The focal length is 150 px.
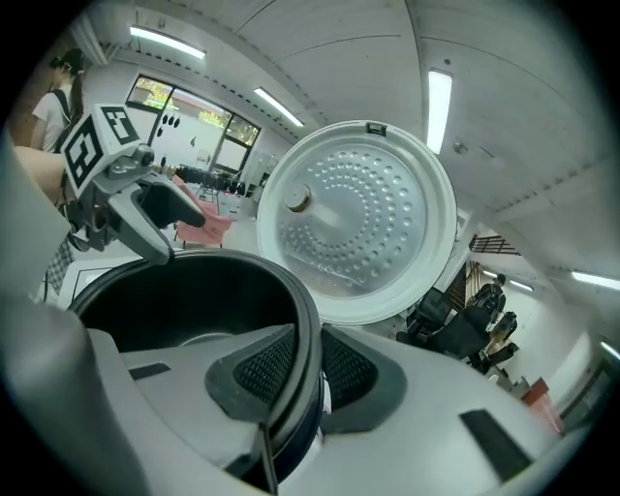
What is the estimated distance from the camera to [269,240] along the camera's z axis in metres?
0.238

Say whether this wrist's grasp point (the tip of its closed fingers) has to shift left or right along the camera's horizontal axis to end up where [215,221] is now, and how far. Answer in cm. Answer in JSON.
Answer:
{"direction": "left", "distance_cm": 105.0}

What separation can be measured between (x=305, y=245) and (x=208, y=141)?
15.239ft

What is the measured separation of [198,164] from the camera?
115.08 inches

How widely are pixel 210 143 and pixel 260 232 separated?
15.004 ft

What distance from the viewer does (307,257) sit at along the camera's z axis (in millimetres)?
210

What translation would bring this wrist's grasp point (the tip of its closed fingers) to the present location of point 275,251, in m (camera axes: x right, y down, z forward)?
(-0.049, -0.056, 0.129)

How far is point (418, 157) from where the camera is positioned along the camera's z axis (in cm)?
12.3

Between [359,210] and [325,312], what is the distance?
0.125 meters

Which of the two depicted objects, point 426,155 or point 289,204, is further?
point 289,204

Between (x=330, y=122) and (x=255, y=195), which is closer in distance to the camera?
(x=330, y=122)

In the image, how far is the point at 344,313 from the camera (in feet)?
0.472

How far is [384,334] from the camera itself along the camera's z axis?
195.7cm

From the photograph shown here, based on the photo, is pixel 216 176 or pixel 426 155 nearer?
pixel 426 155

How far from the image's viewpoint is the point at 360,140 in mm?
159

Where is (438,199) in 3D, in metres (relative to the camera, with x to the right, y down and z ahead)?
(0.131, -0.056, 0.116)

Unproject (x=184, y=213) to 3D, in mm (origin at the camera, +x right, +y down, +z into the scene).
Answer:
(-191, -60, 178)

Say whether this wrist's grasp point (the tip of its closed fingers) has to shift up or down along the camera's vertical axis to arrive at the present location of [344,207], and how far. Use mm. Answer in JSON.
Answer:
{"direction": "up", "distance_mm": 111}

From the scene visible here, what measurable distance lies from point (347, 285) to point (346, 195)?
112 millimetres

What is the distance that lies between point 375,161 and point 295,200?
0.119 metres

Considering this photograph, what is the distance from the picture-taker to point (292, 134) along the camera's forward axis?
3.906 metres

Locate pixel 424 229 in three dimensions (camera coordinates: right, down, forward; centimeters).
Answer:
(12.1, -2.6, 13.1)

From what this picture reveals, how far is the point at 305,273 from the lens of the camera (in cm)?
18.8

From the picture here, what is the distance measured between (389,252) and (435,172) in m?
0.099

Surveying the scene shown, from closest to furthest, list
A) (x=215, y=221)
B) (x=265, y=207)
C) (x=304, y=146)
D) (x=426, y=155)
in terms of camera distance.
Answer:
(x=426, y=155) → (x=304, y=146) → (x=265, y=207) → (x=215, y=221)

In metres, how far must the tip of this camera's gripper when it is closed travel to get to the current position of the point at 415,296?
0.112

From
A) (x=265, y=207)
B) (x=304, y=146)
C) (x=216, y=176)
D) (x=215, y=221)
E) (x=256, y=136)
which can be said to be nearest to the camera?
(x=304, y=146)
